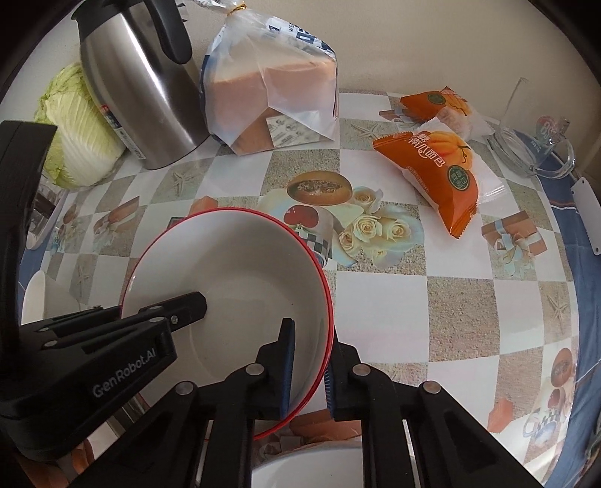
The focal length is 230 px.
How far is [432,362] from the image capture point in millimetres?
128

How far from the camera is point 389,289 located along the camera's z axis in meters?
0.150

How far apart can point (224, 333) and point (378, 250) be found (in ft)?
0.405

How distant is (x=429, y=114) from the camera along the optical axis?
0.607ft

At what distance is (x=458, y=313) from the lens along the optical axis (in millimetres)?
137

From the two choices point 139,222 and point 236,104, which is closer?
point 236,104

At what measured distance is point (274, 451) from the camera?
116mm

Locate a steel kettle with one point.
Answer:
[139,82]

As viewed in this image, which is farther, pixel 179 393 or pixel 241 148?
pixel 241 148

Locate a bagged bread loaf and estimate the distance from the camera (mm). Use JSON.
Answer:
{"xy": [270, 86], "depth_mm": 131}

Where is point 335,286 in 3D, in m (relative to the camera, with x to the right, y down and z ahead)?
(0.021, 0.015, 0.155)

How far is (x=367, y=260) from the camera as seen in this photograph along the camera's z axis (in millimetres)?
159

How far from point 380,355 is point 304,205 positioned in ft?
0.411

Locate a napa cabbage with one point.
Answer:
(78, 127)

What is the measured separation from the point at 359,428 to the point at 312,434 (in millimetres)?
30

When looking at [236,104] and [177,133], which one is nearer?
[236,104]

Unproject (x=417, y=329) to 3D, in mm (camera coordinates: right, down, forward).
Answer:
(76, 43, 138)

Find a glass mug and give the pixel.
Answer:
(533, 146)

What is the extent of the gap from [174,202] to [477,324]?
288mm

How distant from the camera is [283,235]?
0.109 m

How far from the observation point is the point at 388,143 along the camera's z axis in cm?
16.6
